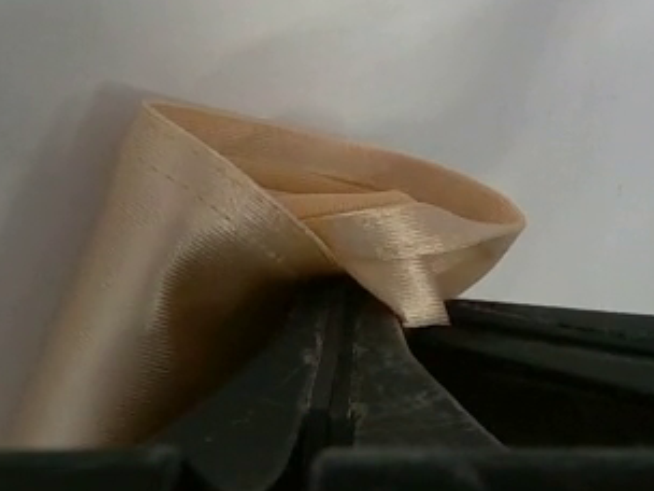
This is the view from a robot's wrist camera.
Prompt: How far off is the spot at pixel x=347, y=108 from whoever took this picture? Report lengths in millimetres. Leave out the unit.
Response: 169

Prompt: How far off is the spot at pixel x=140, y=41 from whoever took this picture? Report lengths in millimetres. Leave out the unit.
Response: 126

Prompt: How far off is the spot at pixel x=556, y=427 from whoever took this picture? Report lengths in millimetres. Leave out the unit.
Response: 120

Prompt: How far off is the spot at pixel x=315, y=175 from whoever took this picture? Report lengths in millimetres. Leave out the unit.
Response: 143

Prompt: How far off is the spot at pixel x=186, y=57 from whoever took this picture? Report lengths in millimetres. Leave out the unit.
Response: 134

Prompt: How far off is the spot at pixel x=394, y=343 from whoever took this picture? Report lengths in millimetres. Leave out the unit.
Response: 110

